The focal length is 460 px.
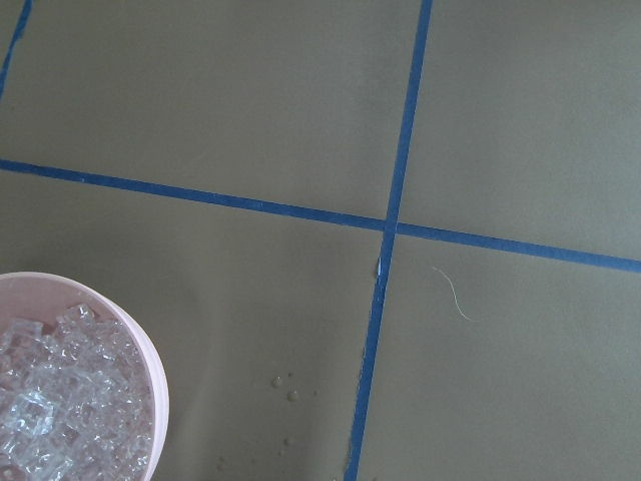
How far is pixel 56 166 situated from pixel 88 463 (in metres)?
0.267

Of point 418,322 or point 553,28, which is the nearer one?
point 418,322

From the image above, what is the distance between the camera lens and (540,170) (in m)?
0.413

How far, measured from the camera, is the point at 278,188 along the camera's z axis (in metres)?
0.424

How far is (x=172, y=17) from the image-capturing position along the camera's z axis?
1.520ft

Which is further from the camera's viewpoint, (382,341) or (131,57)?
(131,57)

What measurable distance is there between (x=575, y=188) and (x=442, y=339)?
0.178 meters

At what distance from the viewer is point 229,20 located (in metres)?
0.459

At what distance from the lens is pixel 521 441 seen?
372mm

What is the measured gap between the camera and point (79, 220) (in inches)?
16.87

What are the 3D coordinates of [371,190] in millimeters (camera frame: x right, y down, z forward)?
(45, -43, 418)

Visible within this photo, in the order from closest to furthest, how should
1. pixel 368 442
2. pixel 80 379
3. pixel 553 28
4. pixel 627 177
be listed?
pixel 80 379, pixel 368 442, pixel 627 177, pixel 553 28

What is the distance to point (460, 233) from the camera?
0.406 m

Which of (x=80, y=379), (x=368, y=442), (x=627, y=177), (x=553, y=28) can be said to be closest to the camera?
(x=80, y=379)

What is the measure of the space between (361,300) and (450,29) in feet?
0.894

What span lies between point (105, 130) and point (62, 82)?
7.1 cm

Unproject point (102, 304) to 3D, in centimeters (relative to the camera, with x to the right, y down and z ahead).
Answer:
(-16.9, 5.0, 35.8)

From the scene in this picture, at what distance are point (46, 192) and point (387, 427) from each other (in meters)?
0.374

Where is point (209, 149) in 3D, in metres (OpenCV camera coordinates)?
(-0.105, -0.084, 0.435)

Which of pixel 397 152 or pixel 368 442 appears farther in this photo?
pixel 397 152

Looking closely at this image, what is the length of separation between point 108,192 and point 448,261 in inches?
12.45

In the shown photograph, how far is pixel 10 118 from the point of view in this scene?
452 mm

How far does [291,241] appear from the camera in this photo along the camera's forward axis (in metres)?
0.414
